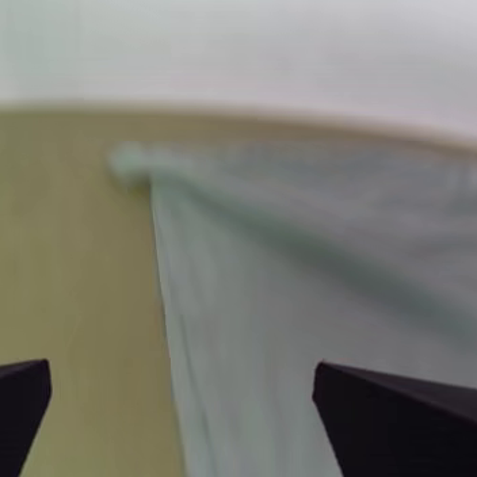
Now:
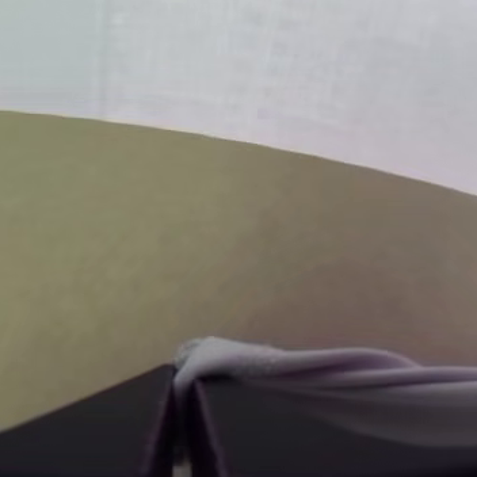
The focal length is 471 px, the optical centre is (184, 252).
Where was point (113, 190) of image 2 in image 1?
[104, 144]
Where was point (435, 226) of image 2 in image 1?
[265, 143]
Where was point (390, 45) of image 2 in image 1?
[237, 51]
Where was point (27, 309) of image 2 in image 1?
[79, 196]
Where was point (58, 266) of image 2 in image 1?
[88, 178]
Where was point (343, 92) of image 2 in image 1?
[215, 79]
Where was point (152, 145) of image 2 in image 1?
[119, 120]
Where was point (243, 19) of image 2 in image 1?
[157, 51]
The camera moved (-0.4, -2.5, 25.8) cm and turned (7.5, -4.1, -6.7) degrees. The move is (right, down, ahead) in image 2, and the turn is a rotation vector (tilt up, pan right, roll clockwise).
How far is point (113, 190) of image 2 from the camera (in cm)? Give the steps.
Same point in image 1: (104, 144)
Lens distortion: small
Without the rotation = (104, 144) rotated by (-7.5, 4.1, 6.7) degrees = (149, 202)
Shift in x = 149 - 113 = 36 px
Pixels from centre = 149 - 184 = -35 px
Depth = (focal length × move right - pixels from centre × move ahead) / shift = (471 × (-0.4) - (-35) × 25.8) / 36 = (-188.4 - (-903)) / 36 = 714.6 / 36 = 19.9 cm
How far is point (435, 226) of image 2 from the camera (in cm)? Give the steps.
Same point in image 1: (265, 143)
Lens distortion: too large to triangulate
Estimated depth ≈ 22.4 cm
